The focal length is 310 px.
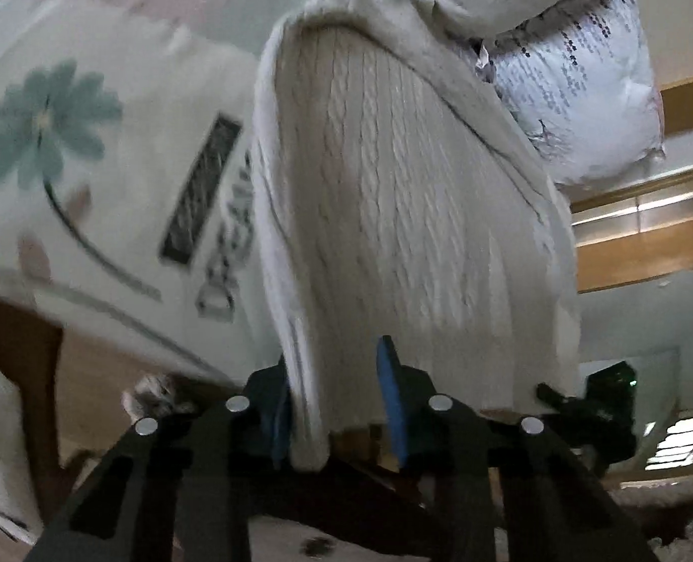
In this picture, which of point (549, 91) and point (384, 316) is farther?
point (549, 91)

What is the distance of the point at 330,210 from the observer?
6.64 inches

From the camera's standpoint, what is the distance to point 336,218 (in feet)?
0.559

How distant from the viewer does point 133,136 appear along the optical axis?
4.08 inches

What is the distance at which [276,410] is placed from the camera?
8.6cm

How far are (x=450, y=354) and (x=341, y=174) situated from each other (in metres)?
0.151

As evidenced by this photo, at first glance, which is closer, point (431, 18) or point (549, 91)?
point (431, 18)

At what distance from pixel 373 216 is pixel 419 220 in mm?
45

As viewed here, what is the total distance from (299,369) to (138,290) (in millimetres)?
73

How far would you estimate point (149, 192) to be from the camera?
11.0cm

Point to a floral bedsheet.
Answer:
[67, 144]

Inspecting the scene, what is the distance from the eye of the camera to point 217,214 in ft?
0.421

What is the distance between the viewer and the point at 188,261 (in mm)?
119

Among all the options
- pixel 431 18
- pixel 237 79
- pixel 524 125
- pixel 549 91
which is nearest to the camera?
pixel 237 79

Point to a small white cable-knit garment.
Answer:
(394, 204)

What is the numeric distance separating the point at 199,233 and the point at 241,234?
19 millimetres

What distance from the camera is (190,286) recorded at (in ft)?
0.390

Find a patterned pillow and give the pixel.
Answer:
[590,84]

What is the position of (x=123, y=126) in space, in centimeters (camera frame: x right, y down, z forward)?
(-10.1, -6.9, 10.0)

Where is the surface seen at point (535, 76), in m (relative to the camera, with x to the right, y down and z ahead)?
(0.307, -0.328, 0.350)
